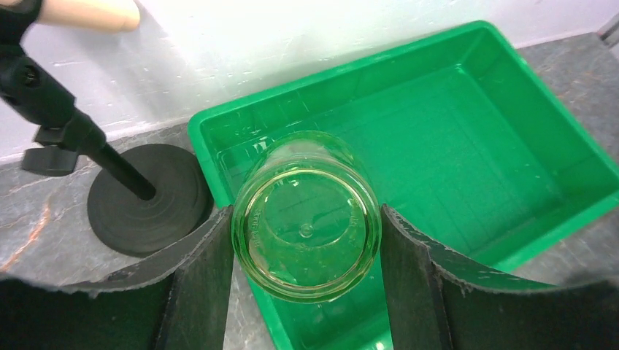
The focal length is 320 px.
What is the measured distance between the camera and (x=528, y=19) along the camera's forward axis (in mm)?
409

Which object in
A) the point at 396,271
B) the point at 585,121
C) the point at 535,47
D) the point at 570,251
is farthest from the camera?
the point at 535,47

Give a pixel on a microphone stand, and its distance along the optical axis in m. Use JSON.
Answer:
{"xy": [147, 197], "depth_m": 0.290}

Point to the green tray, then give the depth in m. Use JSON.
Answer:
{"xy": [452, 146], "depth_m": 0.373}

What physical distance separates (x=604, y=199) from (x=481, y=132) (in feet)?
0.448

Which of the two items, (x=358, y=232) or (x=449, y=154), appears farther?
(x=449, y=154)

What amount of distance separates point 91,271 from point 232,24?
25.5cm

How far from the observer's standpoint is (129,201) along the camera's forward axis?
29.3 centimetres

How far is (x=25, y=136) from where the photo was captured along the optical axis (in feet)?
0.978

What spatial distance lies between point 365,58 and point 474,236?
22.2cm

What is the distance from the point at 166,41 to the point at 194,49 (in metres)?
0.024

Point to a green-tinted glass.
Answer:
(306, 215)

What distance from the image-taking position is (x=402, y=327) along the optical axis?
0.357ft

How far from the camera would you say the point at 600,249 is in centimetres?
34.2

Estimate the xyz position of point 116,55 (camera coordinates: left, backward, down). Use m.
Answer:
(0.164, -0.257, -0.099)

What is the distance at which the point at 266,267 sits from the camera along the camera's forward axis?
0.130 m

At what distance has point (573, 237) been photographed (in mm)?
344

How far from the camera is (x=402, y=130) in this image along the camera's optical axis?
0.374 m

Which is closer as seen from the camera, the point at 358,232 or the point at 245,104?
the point at 358,232

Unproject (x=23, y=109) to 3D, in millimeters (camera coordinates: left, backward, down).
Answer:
(149, -160, -34)
